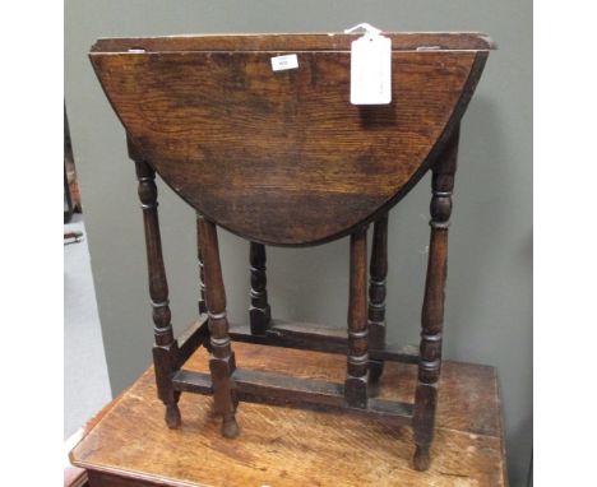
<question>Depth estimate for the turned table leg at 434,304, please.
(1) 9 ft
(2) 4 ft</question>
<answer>2</answer>
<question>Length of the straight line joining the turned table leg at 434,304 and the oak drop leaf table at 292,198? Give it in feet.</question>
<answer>1 ft</answer>
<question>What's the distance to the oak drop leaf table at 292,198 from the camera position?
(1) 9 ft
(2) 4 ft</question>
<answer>2</answer>
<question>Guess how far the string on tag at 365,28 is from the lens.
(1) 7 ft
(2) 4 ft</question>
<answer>2</answer>
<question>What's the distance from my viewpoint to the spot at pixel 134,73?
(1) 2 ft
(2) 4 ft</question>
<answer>2</answer>
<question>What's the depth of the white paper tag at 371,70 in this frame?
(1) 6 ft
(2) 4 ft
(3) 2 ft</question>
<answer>2</answer>
